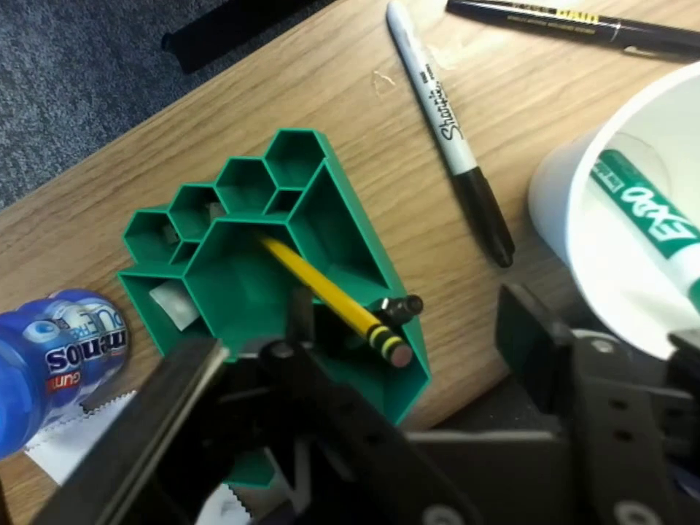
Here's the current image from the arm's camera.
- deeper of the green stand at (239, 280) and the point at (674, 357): green stand at (239, 280)
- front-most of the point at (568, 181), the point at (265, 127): point at (568, 181)
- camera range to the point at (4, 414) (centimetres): 19.8
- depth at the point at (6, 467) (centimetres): 31.6
